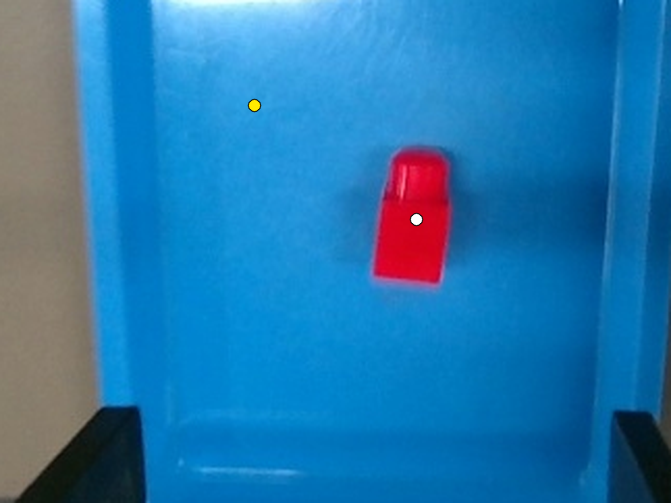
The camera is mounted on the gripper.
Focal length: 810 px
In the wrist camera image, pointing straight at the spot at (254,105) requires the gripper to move up.
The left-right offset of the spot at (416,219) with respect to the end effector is 0.6 centimeters to the right.
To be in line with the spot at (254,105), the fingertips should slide 7.1 centimeters to the left.
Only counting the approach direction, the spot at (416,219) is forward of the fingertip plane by 19.2 centimeters.
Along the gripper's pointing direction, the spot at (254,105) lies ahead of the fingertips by 22.0 centimeters.
